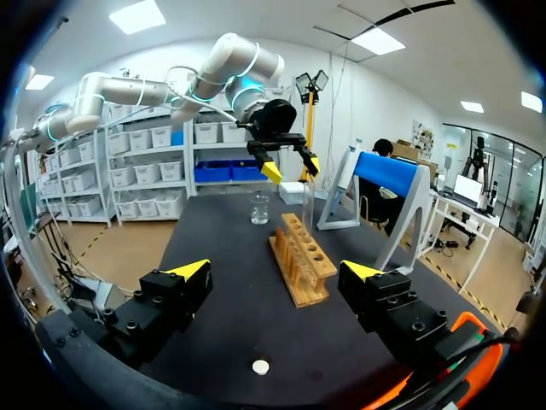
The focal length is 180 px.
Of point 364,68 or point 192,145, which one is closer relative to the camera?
point 192,145

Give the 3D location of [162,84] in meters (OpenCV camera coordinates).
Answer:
(-0.426, -0.430, 0.468)

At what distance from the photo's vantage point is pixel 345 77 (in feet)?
7.87

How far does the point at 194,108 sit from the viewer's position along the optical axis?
534mm

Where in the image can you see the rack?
(301,256)

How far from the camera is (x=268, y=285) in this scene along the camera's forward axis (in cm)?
34.7

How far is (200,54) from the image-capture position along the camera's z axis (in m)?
1.76

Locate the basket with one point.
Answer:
(474, 359)

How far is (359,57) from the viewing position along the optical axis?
2125 millimetres

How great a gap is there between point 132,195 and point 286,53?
3.04 meters

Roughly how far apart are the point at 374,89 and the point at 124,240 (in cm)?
459.2

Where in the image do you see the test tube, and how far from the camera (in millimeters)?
[308, 205], 331 millimeters

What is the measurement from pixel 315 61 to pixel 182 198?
2.84 meters

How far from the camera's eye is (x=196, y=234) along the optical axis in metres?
0.52

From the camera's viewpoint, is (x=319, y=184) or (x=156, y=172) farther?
(x=319, y=184)

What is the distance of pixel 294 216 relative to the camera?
474 mm

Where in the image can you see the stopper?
[261, 366]

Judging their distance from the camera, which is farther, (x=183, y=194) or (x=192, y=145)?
(x=183, y=194)

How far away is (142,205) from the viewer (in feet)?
5.77

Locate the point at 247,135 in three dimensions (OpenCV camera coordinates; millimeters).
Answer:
(-348, -775, 2072)

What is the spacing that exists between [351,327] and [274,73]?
0.56m
